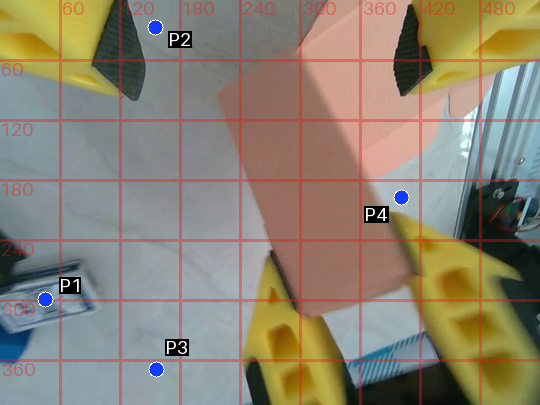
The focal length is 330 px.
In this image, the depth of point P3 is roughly 19 inches.
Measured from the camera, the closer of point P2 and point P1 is point P2.
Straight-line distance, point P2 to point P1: 11 inches.
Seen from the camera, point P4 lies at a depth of 16 inches.
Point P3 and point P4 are 17 inches apart.
